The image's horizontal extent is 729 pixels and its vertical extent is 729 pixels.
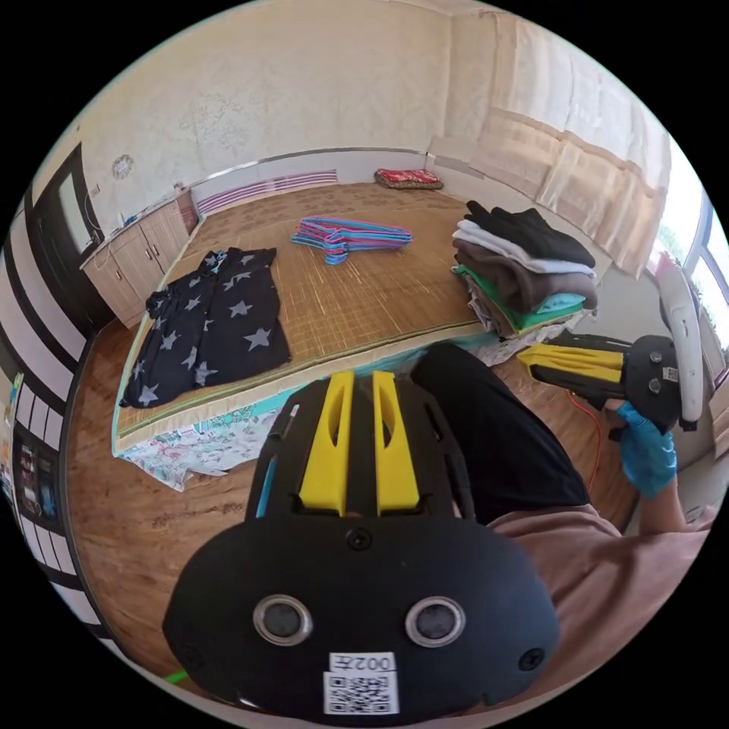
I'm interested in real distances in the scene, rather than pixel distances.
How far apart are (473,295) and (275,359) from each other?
72.2 cm

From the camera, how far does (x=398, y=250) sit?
3.161ft

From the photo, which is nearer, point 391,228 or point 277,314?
point 277,314

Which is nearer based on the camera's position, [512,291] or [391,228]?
[512,291]

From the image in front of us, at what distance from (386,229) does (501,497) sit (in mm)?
1060

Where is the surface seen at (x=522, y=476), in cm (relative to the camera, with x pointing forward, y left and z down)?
(30.1, -28.2, 19.2)

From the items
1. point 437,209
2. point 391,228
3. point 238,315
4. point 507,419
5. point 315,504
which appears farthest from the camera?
point 437,209

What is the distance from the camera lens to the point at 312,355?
57.5cm

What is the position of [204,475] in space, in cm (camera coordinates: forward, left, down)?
(99.6, 100.2, 64.5)

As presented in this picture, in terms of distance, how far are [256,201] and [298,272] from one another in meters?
1.88

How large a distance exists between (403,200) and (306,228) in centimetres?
125.1

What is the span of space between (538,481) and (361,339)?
1.798 feet

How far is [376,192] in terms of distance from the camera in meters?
1.74

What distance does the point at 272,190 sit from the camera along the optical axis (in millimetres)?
1743

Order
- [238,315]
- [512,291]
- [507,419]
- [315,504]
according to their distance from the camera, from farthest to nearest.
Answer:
[238,315] → [512,291] → [507,419] → [315,504]

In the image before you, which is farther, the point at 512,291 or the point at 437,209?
the point at 437,209

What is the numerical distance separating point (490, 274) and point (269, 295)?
0.74 metres

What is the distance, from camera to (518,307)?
460 mm

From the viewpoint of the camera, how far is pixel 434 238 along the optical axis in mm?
1096

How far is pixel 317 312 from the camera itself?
26.68 inches

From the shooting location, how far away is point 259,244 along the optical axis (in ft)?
3.37

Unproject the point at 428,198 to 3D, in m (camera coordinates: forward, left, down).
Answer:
(1.698, -0.617, -1.732)

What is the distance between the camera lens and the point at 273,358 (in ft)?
1.86
